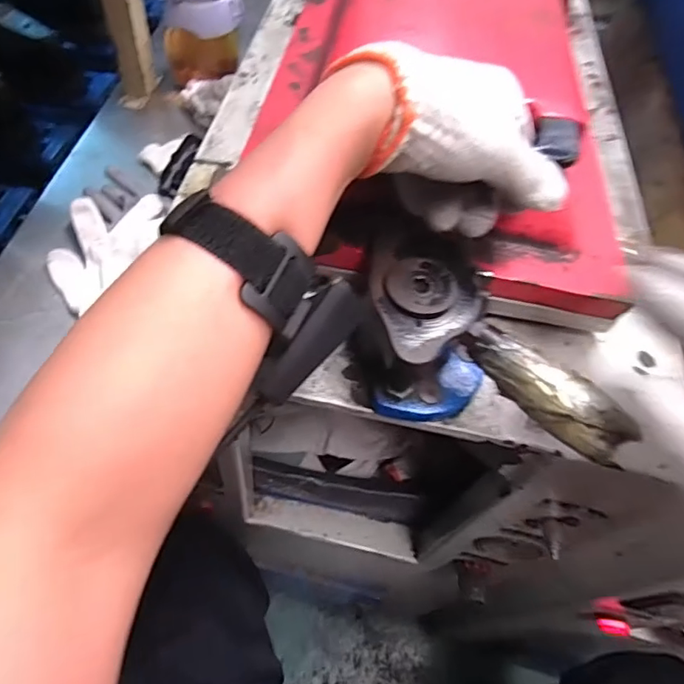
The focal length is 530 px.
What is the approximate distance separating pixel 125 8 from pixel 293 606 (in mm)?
1043

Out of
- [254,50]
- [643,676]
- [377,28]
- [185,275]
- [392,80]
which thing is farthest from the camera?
[643,676]

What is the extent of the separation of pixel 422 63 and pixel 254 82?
353mm

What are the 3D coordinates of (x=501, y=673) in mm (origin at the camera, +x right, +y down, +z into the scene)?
(280, 594, 1065)

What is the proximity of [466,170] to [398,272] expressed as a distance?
0.077 m

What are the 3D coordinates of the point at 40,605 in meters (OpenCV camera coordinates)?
(-0.094, 0.081, 0.162)

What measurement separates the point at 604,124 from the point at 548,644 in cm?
83.6

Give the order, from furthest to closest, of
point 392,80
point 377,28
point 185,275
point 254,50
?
1. point 254,50
2. point 377,28
3. point 392,80
4. point 185,275

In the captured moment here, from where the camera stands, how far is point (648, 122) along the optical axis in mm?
617

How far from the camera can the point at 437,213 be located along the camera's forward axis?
0.302 meters

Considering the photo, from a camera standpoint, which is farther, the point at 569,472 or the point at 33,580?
the point at 569,472

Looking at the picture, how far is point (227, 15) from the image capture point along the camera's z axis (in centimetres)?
66.7

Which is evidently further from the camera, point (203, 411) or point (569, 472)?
point (569, 472)

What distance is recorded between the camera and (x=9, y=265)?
0.544m

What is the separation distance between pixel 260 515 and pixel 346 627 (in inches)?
20.37

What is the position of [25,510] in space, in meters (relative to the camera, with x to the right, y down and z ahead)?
(-0.101, 0.053, 0.163)

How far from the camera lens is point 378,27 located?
0.359 m

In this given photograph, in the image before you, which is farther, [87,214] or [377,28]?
[87,214]

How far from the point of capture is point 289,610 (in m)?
1.054

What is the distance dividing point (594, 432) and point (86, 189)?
578 mm

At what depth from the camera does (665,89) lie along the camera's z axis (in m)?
0.600

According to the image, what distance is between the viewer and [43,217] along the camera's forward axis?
1.867 feet

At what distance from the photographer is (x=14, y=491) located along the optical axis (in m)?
0.164
